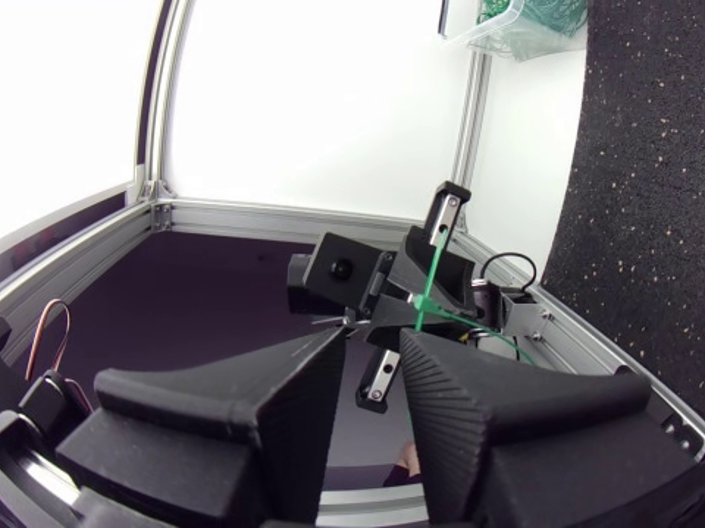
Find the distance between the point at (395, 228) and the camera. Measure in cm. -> ~79.5 cm
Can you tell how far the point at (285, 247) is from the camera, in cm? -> ~291.2 cm
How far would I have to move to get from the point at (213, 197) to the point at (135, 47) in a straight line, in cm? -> ~41.1 cm
